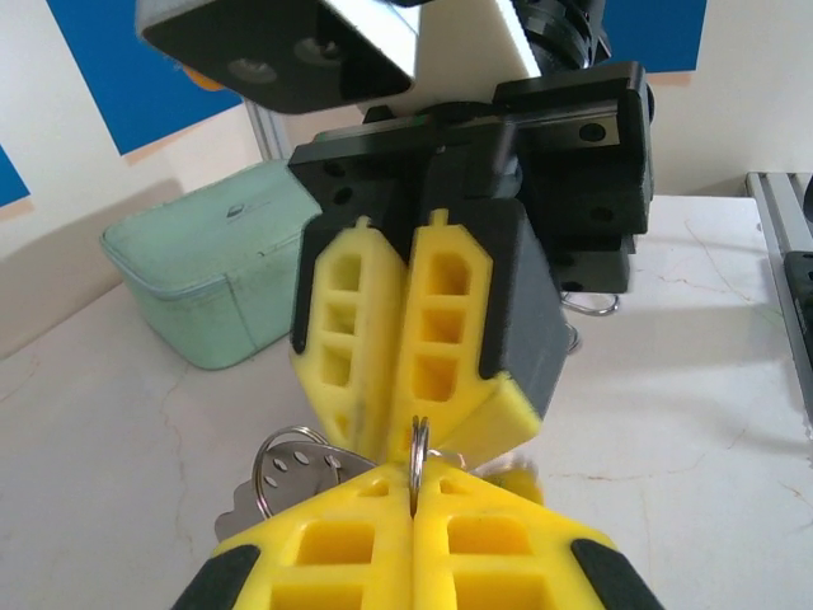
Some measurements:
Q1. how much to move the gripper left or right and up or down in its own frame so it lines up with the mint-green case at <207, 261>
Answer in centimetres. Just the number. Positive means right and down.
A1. [-17.9, 8.3]

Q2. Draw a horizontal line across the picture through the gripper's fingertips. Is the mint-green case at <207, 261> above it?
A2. yes

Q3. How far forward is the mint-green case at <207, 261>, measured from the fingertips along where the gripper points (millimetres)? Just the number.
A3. 340

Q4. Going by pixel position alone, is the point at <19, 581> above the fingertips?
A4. no

